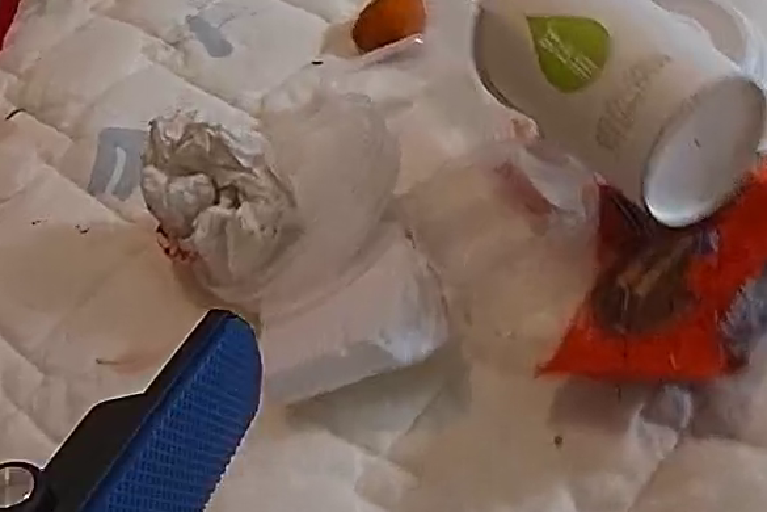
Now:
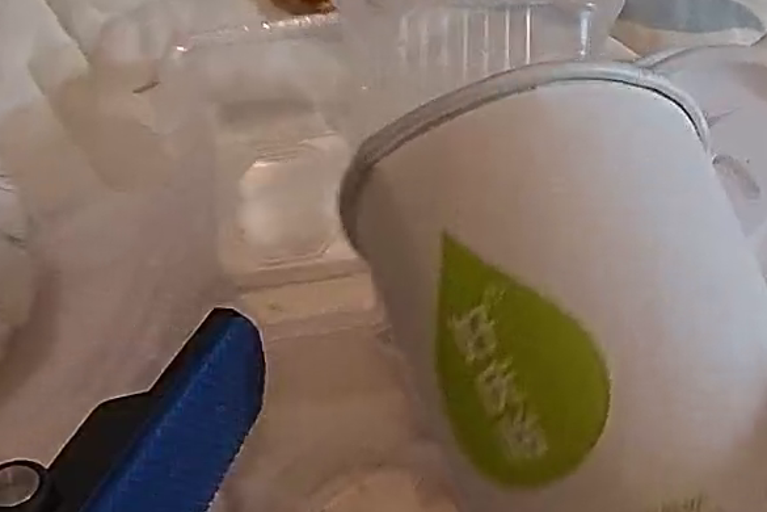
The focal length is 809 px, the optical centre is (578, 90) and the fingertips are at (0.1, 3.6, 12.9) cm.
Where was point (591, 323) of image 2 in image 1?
[594, 19]
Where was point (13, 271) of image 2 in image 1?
[281, 187]
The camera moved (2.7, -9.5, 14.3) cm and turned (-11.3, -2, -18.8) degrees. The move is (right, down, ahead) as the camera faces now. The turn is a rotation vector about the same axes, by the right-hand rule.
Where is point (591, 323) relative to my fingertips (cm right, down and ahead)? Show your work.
Same point in image 1: (594, 19)
Lens distortion: small
With the camera's turn undone = (594, 19) rotated by (11.3, 2, 18.8) degrees = (673, -130)
Parallax in y = -130 - 323 = -453 px
Pixels from centre = -130 - 90 = -220 px
Depth = (focal length × move down - pixels from centre × move ahead) / parallax = (809 × (-9.5) - (-220) × 14.3) / (-453) = (-7685.5 - (-3146)) / (-453) = -4539.5 / (-453) = 10.0 cm
Right of the camera = (x - centre x) × depth / focal length = (591 - 578) × 10.0 / 809 = 0.2 cm
Down from the camera = (y - centre y) × depth / focal length = (323 - 90) × 10.0 / 809 = 2.9 cm
From the fingertips = (right, down, depth) - fingertips = (0.2, 2.9, 10.0) - (0.1, 3.6, 12.9) = (0.1, -0.7, -2.9) cm
Between the fingers? maybe
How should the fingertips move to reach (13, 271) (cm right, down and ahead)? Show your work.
Same point in image 1: (281, 187)
Lens distortion: too large to triangulate
Estimated depth ≈ 13.5 cm
Right of the camera ≈ -11.7 cm
Down from the camera ≈ 3.7 cm
From the fingertips = (right, down, depth) - fingertips = (-11.7, 3.7, 13.5) - (0.1, 3.6, 12.9) = (-11.8, 0.1, 0.6) cm
Between the fingers? no
